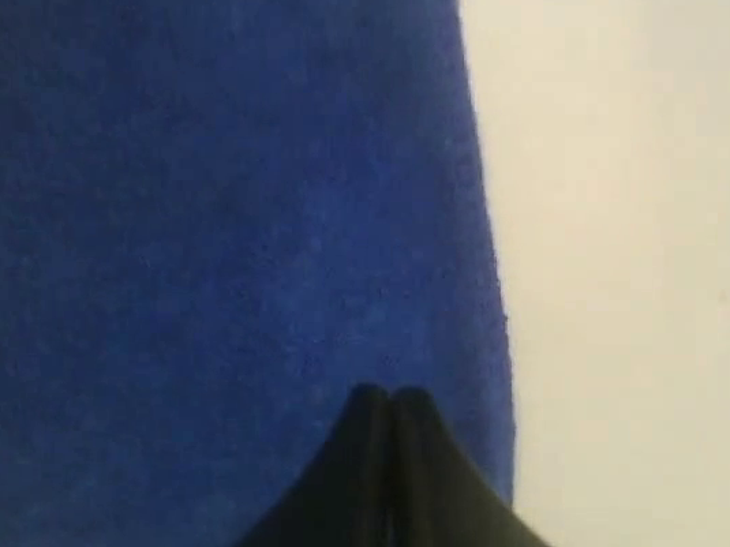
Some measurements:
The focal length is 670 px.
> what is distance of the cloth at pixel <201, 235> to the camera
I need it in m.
0.145
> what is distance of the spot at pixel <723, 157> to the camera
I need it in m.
0.145
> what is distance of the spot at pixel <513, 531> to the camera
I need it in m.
0.074
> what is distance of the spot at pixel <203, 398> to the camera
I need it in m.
0.152
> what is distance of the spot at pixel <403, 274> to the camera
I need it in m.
0.146
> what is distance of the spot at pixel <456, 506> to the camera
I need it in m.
0.079
